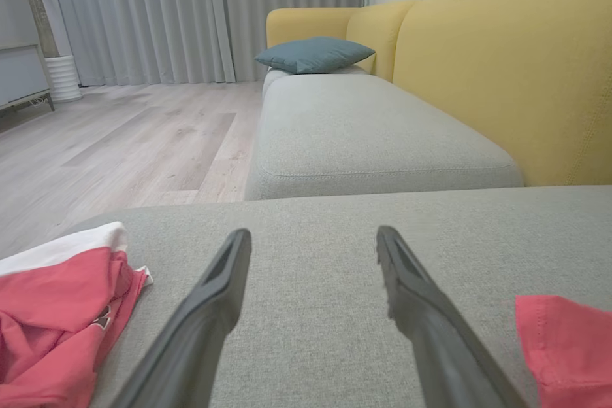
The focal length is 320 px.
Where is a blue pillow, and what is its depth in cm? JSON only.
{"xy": [319, 53], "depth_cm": 158.4}
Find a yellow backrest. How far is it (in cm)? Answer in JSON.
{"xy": [575, 63], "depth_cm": 55.6}
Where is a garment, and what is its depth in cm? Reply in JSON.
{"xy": [6, 344], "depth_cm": 19.0}
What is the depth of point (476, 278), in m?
0.278
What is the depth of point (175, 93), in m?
3.004
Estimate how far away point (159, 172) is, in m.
1.421
